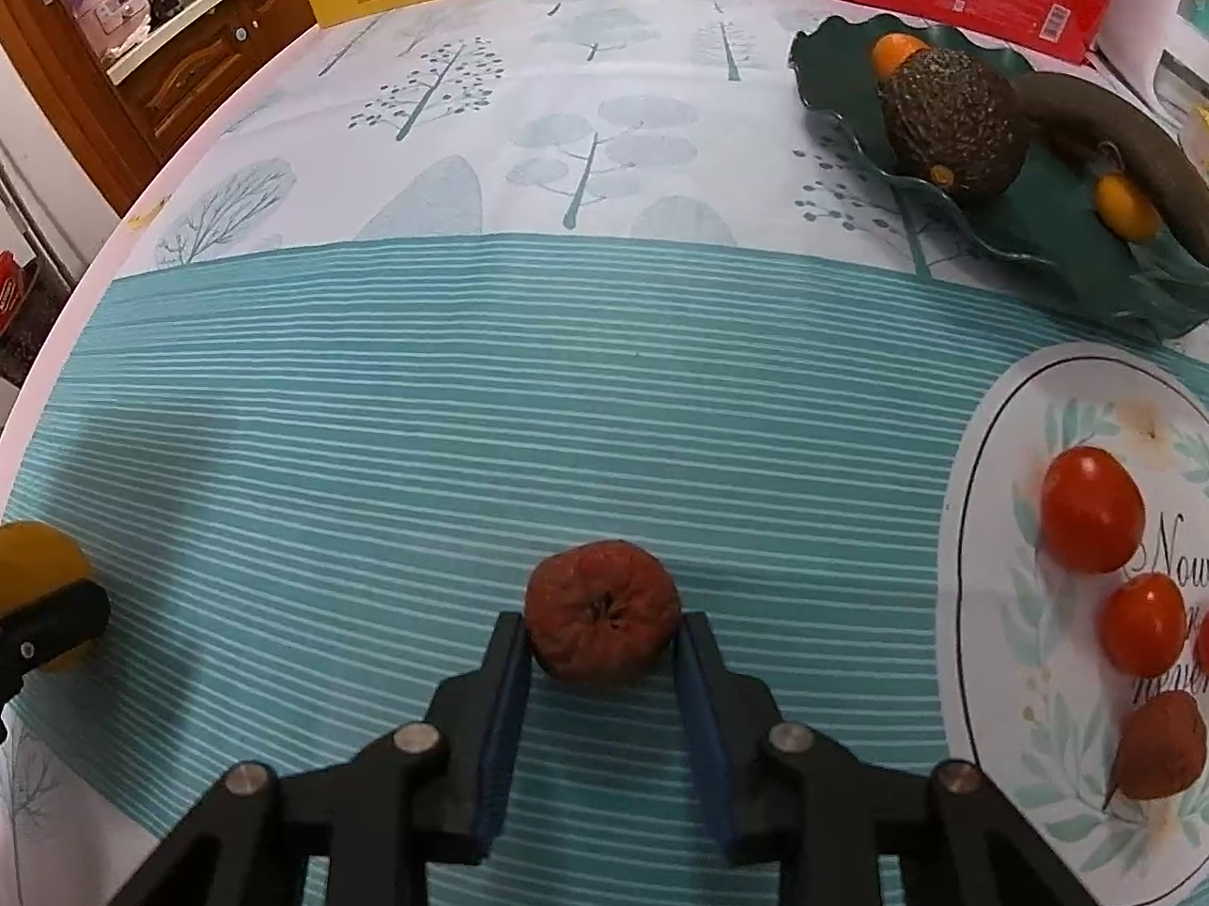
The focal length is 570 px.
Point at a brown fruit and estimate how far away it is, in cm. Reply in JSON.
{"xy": [600, 606], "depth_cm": 11.0}
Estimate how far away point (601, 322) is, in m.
0.17
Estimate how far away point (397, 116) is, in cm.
24.4
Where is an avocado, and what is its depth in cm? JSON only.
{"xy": [955, 127], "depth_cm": 14.1}
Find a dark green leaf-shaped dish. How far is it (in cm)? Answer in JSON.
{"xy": [1045, 224], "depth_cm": 17.3}
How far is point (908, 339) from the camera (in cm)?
16.0
